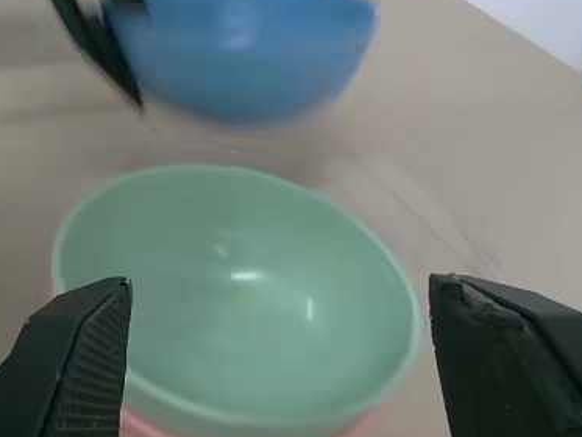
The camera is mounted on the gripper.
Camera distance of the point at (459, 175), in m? 0.447 meters.
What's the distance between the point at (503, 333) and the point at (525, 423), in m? 0.011 meters.
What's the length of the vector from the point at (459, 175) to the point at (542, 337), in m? 0.385 meters.
